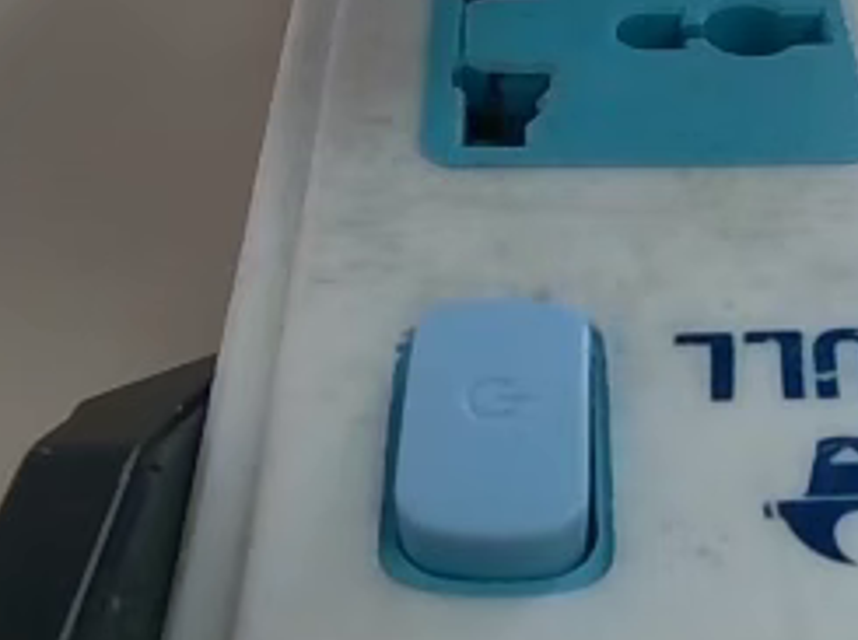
### In this picture, how far from the camera is the switch? Give it in centimetres.
about 7.7 centimetres

### What does the switch measure across? Give it in centimetres.
about 1.1 centimetres

